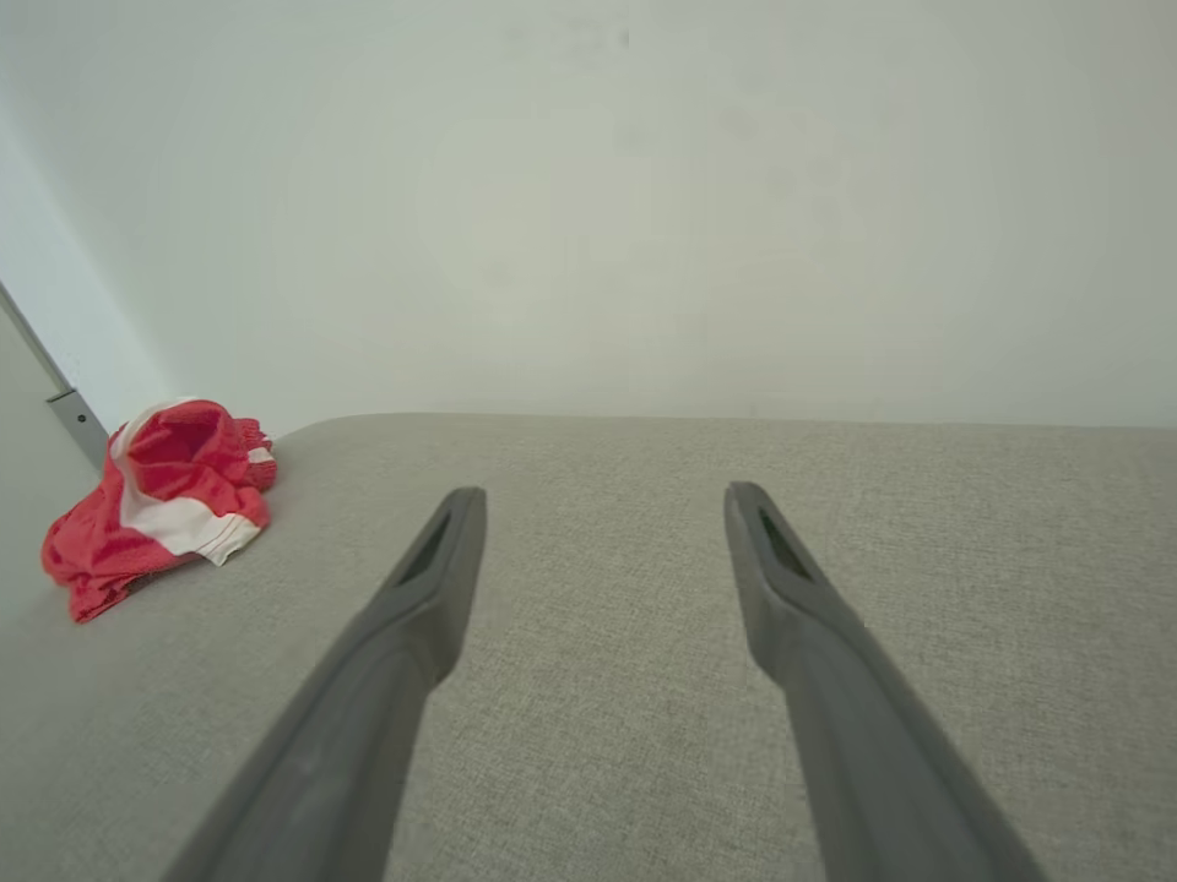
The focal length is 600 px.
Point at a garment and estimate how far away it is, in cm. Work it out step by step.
Pixel: (157, 502)
Edge pixels: (41, 547), (271, 451)
Size in pixels = √((271 − 41)² + (547 − 451)²) = 249 px
True size ≈ 17.4 cm
Depth = focal length × true size ÷ size in pixels = 600 × 17.4 ÷ 249 = 41.9 cm
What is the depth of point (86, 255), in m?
0.893
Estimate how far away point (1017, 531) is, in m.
0.236
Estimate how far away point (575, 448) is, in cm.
38.8
